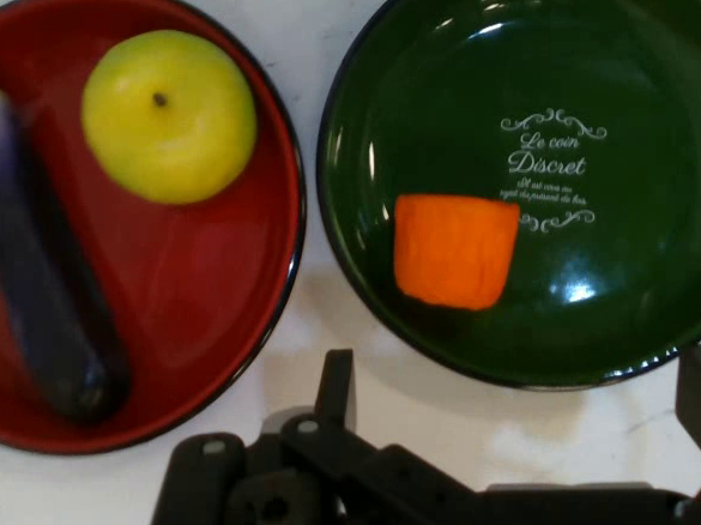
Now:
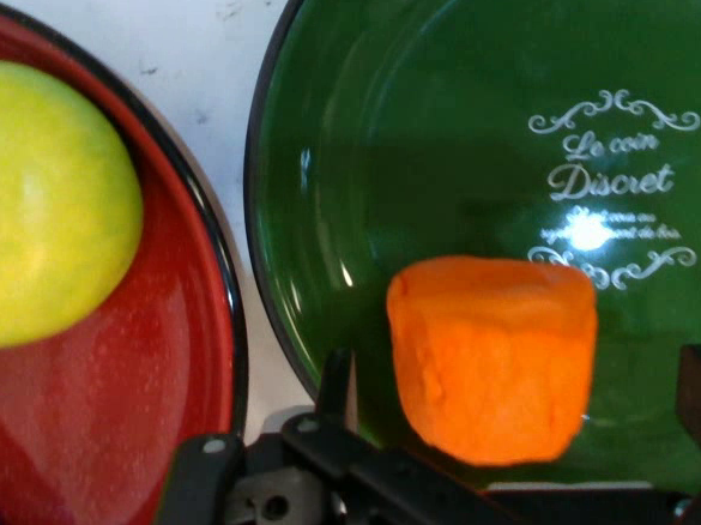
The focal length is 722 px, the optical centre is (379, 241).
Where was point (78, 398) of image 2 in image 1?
[190, 263]
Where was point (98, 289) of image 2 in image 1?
[226, 177]
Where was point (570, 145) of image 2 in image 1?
[525, 139]
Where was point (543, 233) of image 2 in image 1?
[501, 192]
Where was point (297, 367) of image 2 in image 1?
[334, 246]
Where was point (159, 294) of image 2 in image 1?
[253, 202]
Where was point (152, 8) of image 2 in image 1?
[278, 29]
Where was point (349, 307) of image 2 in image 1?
[371, 221]
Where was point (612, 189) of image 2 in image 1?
[547, 169]
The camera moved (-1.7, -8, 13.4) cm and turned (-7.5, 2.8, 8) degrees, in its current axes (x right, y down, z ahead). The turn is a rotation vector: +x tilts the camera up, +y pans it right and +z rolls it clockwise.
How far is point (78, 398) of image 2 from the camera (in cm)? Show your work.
Same point in image 1: (190, 263)
Lens distortion: small
Without the rotation = (190, 263) rotated by (7.5, -2.8, -8) degrees = (150, 197)
Disparity in y = 197 - 398 = -201 px
Pixels from centre = 197 - 241 = -44 px
Depth = (focal length * move down - pixels from centre * move ahead) / disparity = (722 * (-8) - (-44) * 13.4) / (-201) = (-5776 - (-589.6)) / (-201) = -5186.4 / (-201) = 25.8 cm
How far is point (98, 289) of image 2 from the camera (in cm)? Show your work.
Same point in image 1: (226, 177)
Lens distortion: small
Without the rotation = (226, 177) rotated by (7.5, -2.8, -8) degrees = (171, 104)
Disparity in y = 104 - 289 = -185 px
Pixels from centre = 104 - 241 = -137 px
Depth = (focal length * move down - pixels from centre * move ahead) / disparity = (722 * (-8) - (-137) * 13.4) / (-185) = (-5776 - (-1835.8)) / (-185) = -3940.2 / (-185) = 21.3 cm
